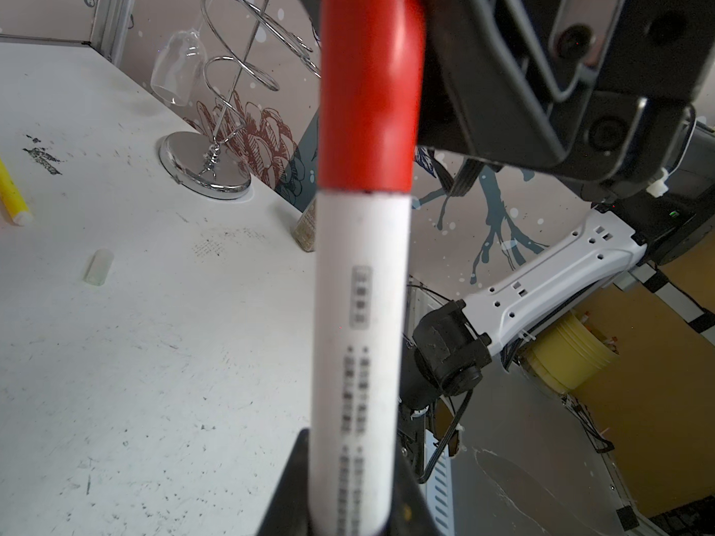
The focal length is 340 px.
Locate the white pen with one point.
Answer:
(360, 318)

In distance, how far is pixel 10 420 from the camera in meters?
0.24

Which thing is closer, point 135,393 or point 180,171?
point 135,393

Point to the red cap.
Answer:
(366, 80)

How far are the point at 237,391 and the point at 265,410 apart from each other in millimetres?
34

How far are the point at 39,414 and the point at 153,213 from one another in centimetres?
25.5

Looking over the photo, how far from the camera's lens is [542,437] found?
25.78 inches

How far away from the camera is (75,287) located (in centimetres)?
31.9

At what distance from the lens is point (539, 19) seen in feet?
0.24

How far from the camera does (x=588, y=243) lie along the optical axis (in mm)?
390

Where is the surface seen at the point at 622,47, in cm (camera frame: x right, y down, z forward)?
(6.3, -4.9, 8.2)

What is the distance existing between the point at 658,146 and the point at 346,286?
0.09 meters

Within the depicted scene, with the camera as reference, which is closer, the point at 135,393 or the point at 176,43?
the point at 135,393

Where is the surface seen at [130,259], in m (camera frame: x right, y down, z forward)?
(-0.255, -0.010, 0.373)

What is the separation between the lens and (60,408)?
258mm

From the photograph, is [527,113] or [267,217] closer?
[527,113]

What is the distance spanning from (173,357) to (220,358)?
0.153ft

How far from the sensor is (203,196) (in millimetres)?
520

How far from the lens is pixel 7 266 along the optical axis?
29.3cm
